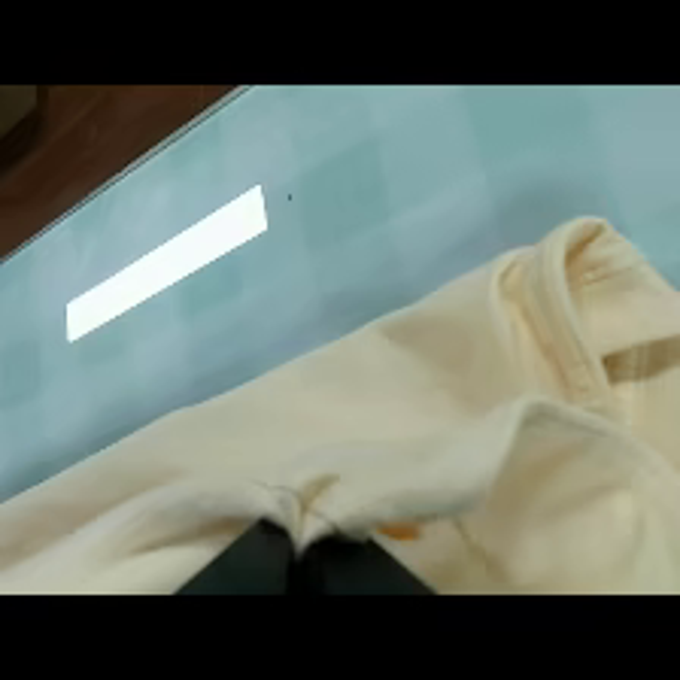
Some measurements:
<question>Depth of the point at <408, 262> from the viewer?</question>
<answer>That's 262 millimetres.</answer>
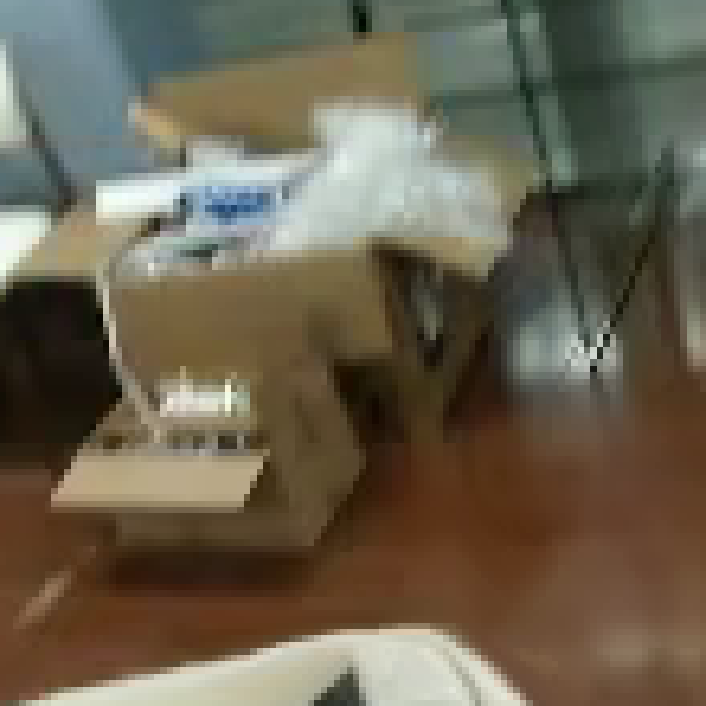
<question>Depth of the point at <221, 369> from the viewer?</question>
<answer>That's 2054 millimetres.</answer>
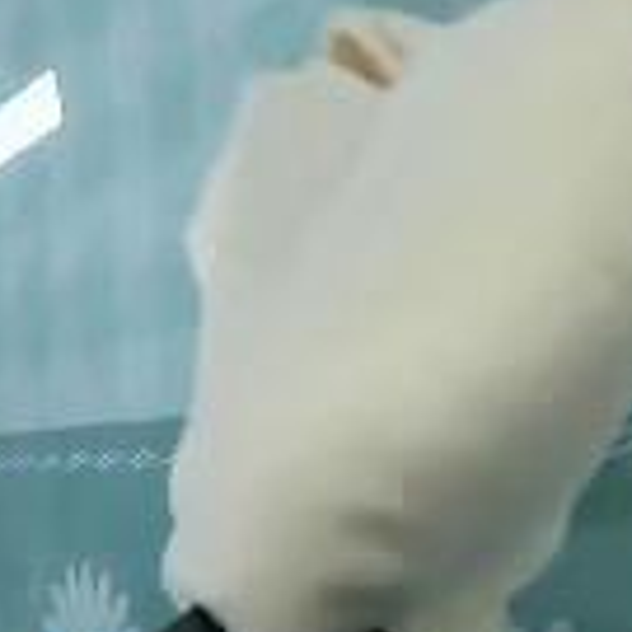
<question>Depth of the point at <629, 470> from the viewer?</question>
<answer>That's 291 millimetres.</answer>
